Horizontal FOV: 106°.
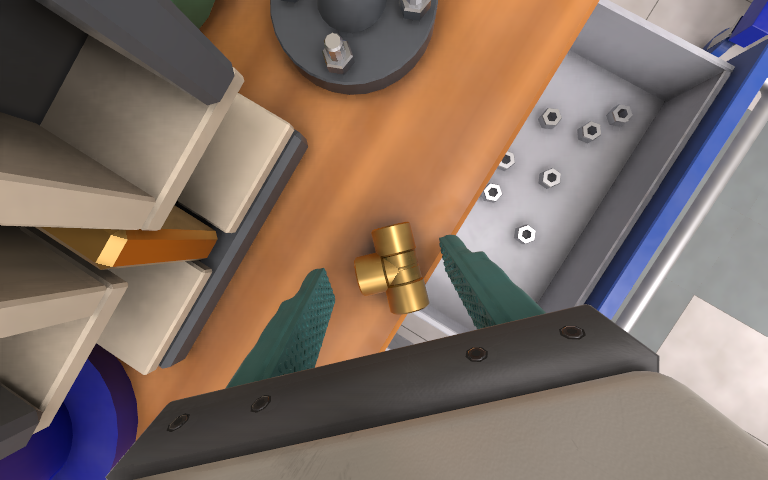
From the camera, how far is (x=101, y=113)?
0.13 metres

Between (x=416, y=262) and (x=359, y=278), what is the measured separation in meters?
0.04

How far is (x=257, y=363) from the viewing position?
10.1 cm

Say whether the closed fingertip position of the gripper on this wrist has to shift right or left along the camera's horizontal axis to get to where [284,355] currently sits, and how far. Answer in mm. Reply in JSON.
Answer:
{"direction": "left", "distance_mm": 37}

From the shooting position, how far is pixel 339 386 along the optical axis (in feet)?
0.22

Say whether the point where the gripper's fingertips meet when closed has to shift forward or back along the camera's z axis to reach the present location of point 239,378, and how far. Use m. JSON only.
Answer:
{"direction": "back", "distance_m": 0.088}

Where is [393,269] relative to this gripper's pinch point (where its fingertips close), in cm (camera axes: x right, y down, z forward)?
(0.5, 0.0, 0.1)

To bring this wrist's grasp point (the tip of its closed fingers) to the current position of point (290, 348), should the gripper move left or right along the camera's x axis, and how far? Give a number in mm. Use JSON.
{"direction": "left", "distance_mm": 37}

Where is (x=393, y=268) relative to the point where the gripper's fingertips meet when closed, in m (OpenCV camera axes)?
(0.005, -0.001, 0.001)

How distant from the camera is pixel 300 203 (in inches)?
8.49

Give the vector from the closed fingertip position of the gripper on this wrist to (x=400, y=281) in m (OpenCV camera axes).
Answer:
(0.009, 0.008, 0.000)

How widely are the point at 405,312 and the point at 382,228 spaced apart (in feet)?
0.18

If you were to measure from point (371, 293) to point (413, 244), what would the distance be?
42 mm

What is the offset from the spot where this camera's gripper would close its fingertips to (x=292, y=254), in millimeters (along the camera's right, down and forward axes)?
(-69, -8, 32)

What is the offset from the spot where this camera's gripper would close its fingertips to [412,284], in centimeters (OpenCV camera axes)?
(1.7, 0.9, 0.0)

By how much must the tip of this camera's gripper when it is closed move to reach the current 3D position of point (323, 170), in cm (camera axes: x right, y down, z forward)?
(-4.5, -7.0, 3.0)

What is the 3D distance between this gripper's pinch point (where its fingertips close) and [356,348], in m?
0.07

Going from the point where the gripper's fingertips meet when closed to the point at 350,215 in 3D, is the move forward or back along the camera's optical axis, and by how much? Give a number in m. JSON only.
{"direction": "forward", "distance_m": 0.028}

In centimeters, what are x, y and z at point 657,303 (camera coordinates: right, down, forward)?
(90.8, 21.1, 97.1)

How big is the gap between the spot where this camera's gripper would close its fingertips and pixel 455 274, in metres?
0.05
